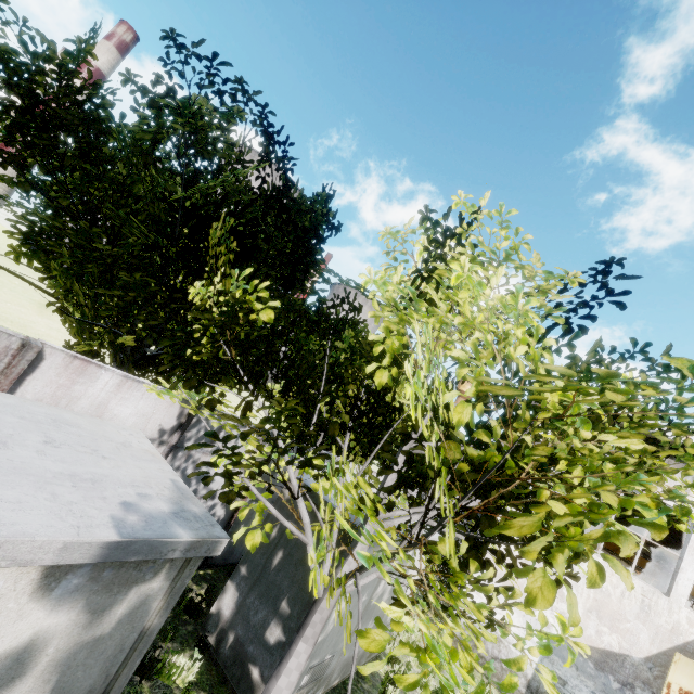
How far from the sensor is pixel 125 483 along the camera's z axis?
3150mm

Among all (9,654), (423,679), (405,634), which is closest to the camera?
(9,654)

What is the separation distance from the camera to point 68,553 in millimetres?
2199

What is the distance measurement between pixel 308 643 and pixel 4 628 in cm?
317

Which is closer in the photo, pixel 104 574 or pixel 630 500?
pixel 630 500

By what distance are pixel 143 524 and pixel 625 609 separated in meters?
14.9

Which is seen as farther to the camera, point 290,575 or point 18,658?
point 290,575

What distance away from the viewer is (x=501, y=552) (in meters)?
3.99

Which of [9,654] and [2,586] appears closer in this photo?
[2,586]

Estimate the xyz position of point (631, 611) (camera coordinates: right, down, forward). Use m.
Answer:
(8.90, 8.25, 10.84)

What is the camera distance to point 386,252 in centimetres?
505

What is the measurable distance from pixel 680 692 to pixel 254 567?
36.9 ft

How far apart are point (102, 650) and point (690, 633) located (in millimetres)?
15289

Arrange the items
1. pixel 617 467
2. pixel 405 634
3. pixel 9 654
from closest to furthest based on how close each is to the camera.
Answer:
pixel 617 467
pixel 9 654
pixel 405 634

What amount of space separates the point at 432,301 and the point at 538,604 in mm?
2596

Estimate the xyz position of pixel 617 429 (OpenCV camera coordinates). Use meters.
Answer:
(1.48, 0.45, 1.90)

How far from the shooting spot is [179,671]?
18.5ft

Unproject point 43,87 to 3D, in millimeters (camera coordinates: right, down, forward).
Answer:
(-5043, -4321, 5773)

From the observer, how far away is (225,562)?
926cm

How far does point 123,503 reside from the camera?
2836 mm

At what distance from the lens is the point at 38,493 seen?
7.84 feet

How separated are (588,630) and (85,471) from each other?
15116mm

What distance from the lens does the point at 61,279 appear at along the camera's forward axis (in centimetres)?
615
